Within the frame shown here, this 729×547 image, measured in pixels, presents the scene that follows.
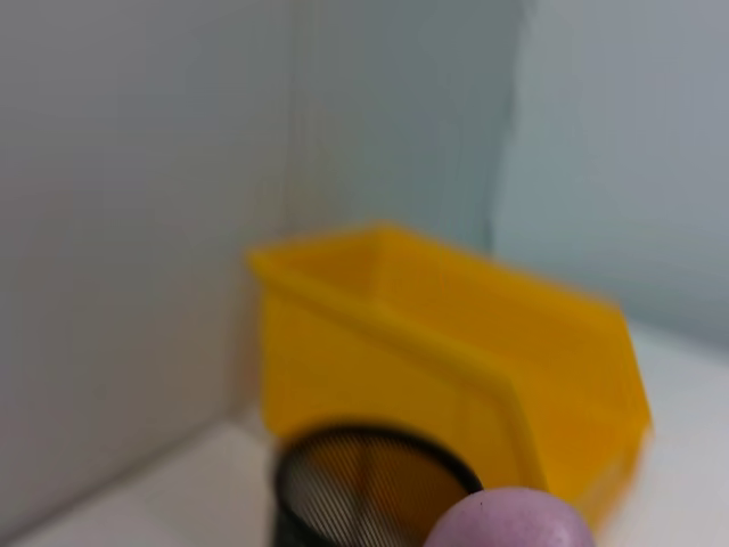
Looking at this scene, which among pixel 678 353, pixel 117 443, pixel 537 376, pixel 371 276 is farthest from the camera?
pixel 678 353

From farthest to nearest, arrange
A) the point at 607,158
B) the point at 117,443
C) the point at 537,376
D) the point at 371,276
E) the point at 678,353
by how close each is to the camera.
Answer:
the point at 607,158
the point at 678,353
the point at 371,276
the point at 537,376
the point at 117,443

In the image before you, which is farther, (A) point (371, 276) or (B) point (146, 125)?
(A) point (371, 276)

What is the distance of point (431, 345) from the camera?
0.343 meters

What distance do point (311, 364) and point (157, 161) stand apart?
14.4 cm

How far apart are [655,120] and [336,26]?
0.419 m

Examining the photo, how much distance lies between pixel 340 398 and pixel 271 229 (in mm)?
130

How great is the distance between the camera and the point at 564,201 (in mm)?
783

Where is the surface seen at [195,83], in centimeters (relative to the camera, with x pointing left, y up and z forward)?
(8.7, 10.4, 37.5)

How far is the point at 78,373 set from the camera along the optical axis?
36.4cm

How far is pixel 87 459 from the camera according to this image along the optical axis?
1.270 ft

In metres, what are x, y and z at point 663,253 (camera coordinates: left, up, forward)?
(-0.336, 0.025, 0.768)

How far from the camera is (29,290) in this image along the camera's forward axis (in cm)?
32.5

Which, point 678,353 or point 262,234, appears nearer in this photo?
point 262,234

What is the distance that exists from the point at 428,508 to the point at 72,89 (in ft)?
0.787

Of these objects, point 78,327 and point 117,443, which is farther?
point 117,443

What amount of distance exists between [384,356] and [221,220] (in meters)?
0.136

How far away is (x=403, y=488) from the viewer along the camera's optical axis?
291mm

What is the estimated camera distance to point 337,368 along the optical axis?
1.298ft

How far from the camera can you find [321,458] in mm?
289

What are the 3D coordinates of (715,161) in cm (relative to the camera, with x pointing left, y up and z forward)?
(-37.0, 11.9, 72.1)

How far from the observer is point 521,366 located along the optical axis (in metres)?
0.456

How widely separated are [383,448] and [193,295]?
0.591 feet
